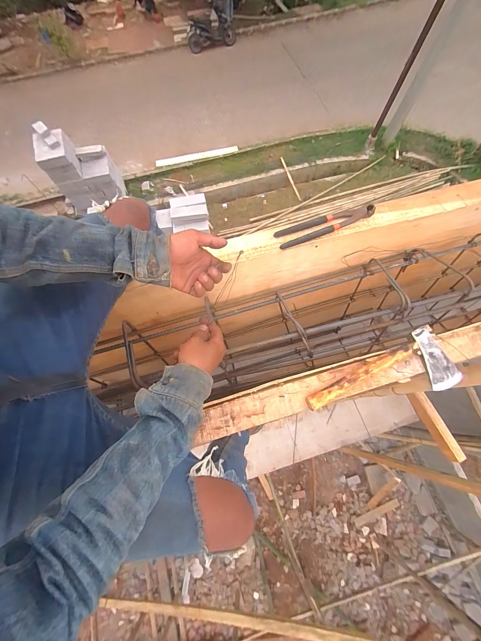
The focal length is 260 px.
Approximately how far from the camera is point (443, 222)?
1.890ft

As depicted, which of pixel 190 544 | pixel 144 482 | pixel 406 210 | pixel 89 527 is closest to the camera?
pixel 89 527

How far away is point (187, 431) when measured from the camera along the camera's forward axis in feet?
1.011

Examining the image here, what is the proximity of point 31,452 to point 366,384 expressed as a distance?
521 mm

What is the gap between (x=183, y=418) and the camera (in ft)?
1.007

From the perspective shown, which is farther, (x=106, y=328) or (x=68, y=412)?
(x=106, y=328)

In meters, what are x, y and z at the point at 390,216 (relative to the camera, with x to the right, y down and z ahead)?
(0.321, -0.222, 0.554)

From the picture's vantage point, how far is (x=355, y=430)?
7.300 feet

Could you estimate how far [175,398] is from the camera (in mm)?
316

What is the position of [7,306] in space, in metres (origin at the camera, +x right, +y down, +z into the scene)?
(-0.342, -0.020, 0.379)

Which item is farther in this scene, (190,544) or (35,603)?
(190,544)

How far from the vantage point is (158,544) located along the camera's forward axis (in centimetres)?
35.2

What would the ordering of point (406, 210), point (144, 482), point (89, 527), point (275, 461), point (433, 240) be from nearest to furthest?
point (89, 527) → point (144, 482) → point (406, 210) → point (433, 240) → point (275, 461)

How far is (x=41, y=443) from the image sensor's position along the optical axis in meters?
0.341

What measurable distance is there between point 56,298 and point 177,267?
204 millimetres

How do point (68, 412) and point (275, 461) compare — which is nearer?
point (68, 412)

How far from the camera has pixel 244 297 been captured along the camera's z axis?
2.091 ft

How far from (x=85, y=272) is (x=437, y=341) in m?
0.600

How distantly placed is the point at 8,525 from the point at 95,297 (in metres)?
0.313

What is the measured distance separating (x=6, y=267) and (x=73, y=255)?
0.067m

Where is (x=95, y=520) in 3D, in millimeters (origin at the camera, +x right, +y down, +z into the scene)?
(-137, 189, 242)

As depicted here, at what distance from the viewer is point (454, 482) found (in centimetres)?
121.1

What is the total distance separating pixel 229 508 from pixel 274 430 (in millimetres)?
2048
